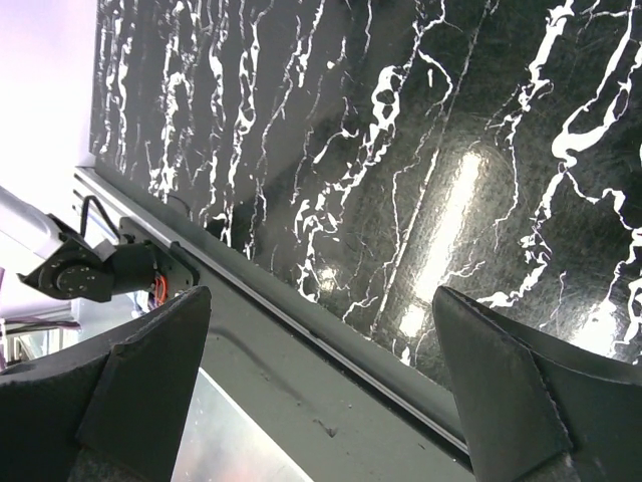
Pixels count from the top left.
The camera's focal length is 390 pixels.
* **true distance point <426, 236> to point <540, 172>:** 3.2 inches
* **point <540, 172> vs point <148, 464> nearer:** point <148, 464>
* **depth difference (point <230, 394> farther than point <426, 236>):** 6.5 inches
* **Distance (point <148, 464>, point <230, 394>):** 14.4 inches
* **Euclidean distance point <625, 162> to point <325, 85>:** 8.5 inches
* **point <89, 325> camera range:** 27.9 inches
